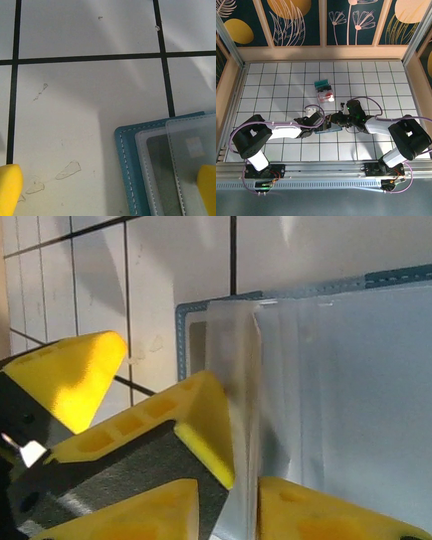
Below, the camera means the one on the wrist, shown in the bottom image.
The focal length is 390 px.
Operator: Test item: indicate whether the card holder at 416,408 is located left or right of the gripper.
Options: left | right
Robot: right
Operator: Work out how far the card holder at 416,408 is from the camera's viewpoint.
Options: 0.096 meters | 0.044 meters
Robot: 0.096 meters
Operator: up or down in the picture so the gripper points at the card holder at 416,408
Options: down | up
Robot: up
